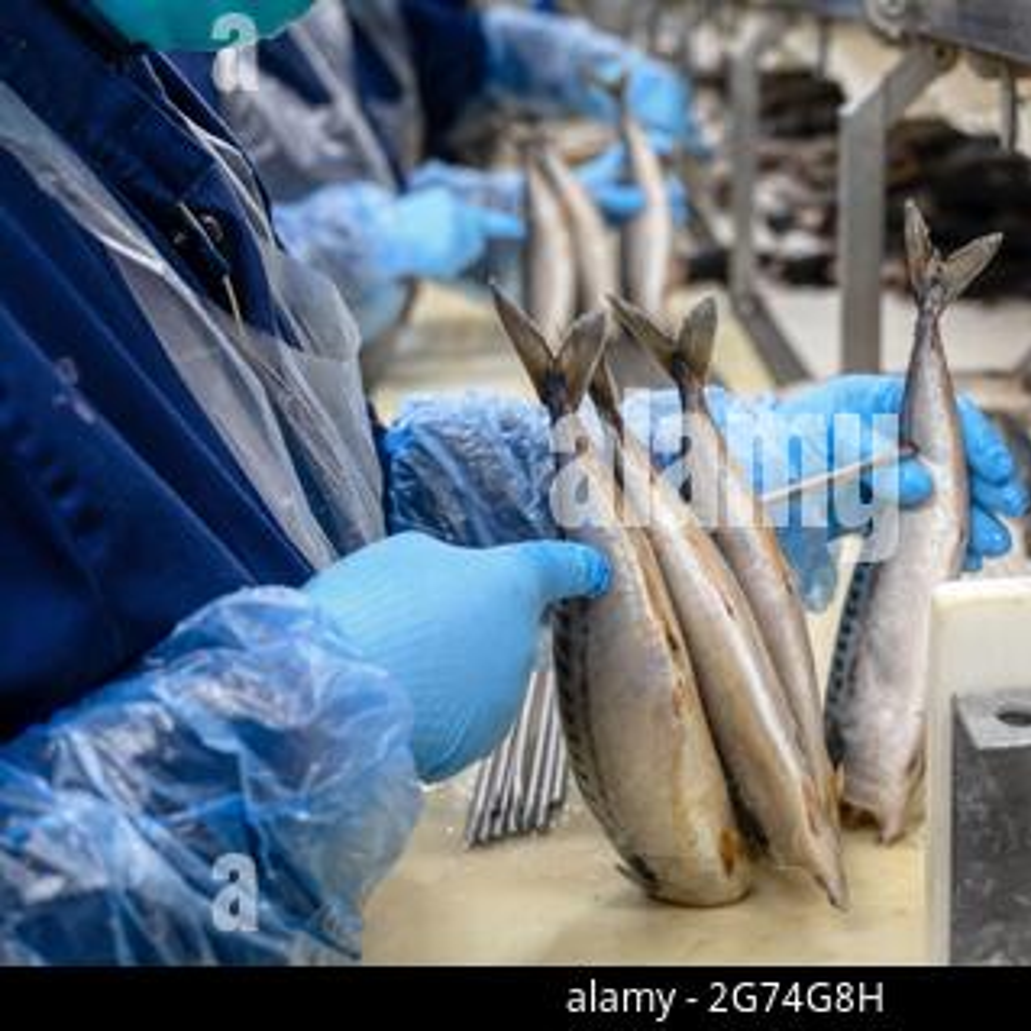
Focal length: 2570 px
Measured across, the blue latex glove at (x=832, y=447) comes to 4.3 inches.
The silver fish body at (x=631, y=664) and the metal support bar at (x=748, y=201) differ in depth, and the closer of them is the silver fish body.
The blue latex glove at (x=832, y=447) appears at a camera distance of 46.9 inches.
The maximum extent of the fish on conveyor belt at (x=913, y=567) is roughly 10.2 inches.
